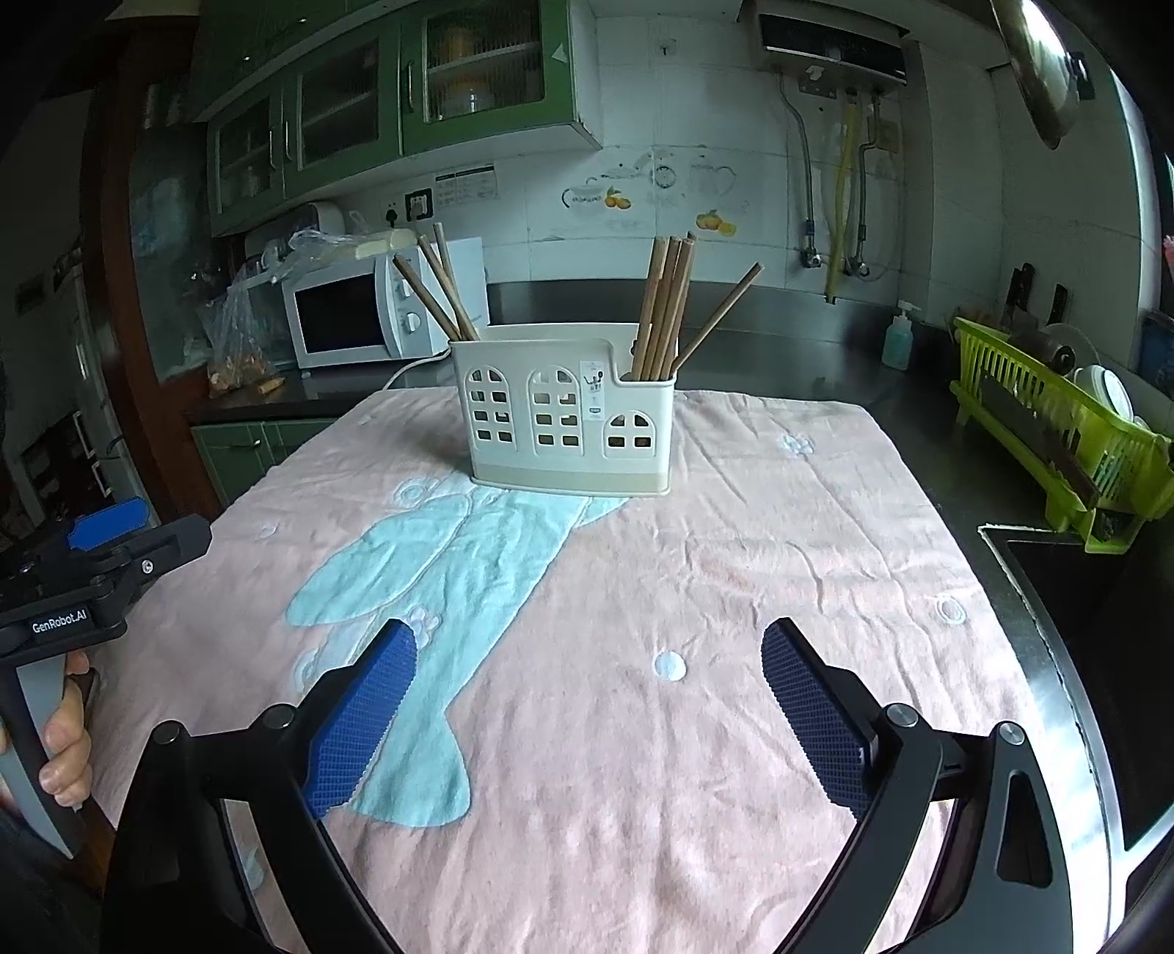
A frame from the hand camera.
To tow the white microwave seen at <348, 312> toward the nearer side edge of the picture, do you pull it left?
yes
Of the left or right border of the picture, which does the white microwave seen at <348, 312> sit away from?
right
